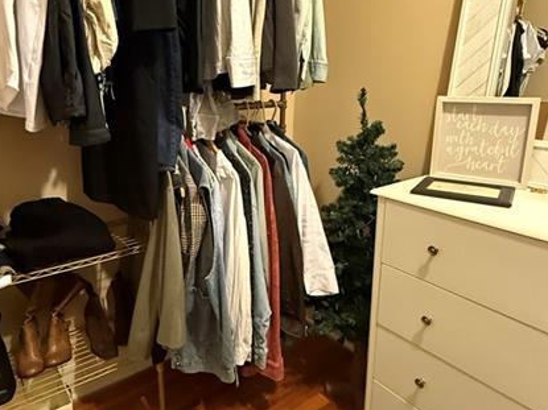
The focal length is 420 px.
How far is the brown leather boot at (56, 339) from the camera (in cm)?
135.6
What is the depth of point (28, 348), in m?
1.31
